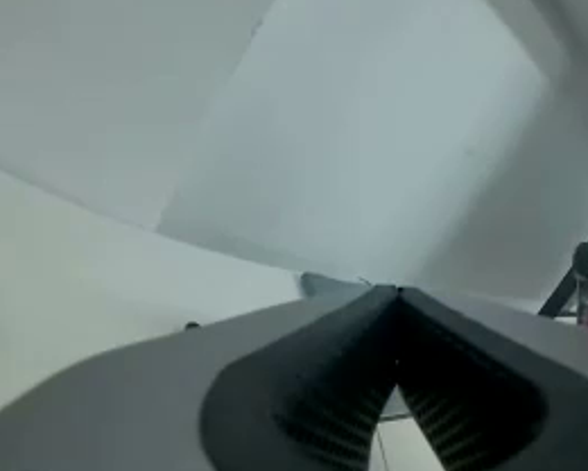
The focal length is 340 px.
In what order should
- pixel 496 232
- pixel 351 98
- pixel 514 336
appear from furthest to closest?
1. pixel 496 232
2. pixel 351 98
3. pixel 514 336

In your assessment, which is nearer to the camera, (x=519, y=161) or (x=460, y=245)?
(x=519, y=161)

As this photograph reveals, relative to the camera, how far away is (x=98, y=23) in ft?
0.91

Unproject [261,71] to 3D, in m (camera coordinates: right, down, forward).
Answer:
(-0.062, -0.253, 0.508)

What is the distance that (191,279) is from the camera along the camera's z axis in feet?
1.33

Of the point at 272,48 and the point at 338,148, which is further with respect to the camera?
the point at 338,148

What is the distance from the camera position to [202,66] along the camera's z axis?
12.58 inches

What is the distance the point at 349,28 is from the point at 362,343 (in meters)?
0.54

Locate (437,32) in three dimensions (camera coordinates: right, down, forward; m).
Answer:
(0.255, -0.370, 0.512)

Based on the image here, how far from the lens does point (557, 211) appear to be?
97.3cm

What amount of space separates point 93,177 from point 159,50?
0.510 feet

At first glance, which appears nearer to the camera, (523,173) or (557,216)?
(523,173)

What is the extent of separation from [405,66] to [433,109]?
121 mm

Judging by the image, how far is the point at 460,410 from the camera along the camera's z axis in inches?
3.38

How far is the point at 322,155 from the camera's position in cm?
62.8

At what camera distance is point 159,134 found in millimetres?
354

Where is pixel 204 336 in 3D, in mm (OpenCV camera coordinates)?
(-22, 25, 89)

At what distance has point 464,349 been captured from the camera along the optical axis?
79 millimetres

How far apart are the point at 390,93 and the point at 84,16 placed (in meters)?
0.50

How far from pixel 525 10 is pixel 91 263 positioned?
2.829ft

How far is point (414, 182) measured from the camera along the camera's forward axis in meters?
0.72

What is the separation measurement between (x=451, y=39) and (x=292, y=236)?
0.52 m

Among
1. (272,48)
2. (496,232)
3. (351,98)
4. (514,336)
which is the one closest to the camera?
(514,336)
